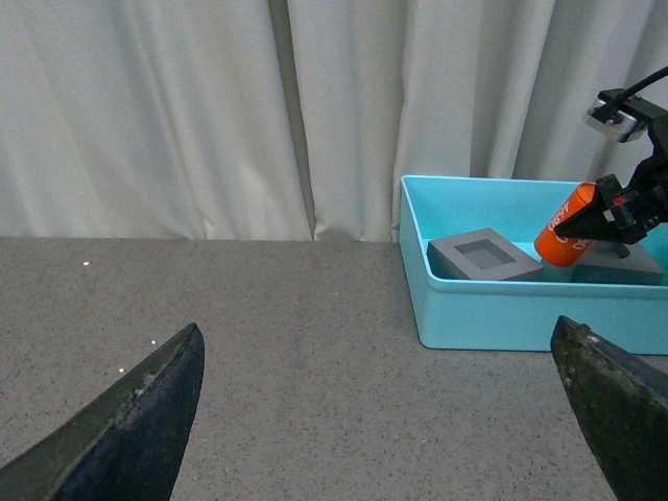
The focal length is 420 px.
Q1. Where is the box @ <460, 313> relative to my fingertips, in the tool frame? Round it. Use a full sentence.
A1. The hand-frame displacement from the fingertips to the box @ <460, 313> is 12 centimeters to the right, 19 centimeters down and 25 centimeters forward.

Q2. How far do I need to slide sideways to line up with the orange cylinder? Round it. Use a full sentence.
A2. I need to move sideways to line up with the orange cylinder, and the move is 23 centimeters to the right.

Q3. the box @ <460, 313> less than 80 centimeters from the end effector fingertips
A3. Yes.

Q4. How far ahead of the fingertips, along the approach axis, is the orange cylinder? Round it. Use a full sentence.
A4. The along-axis distance from the fingertips to the orange cylinder works out to 30 centimeters.

